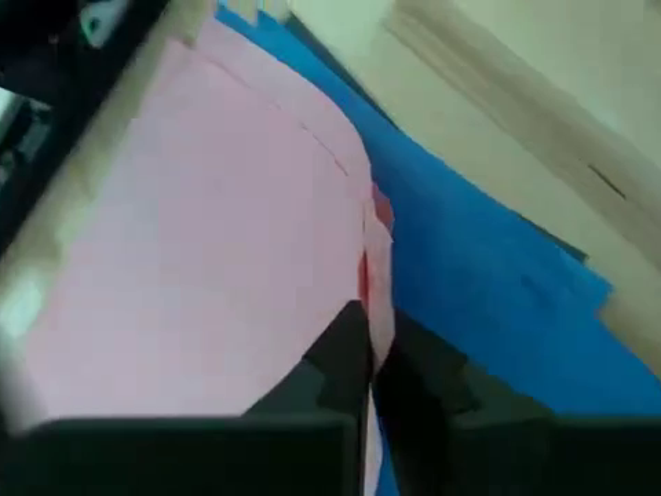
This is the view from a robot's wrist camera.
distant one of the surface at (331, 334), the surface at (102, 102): the surface at (102, 102)
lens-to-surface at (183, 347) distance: 20.0 centimeters
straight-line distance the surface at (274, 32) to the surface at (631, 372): 19.2 centimeters
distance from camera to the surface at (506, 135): 14.8 centimeters
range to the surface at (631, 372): 11.8 centimeters
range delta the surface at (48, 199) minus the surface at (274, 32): 8.6 centimeters
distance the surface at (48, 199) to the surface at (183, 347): 16.8 centimeters
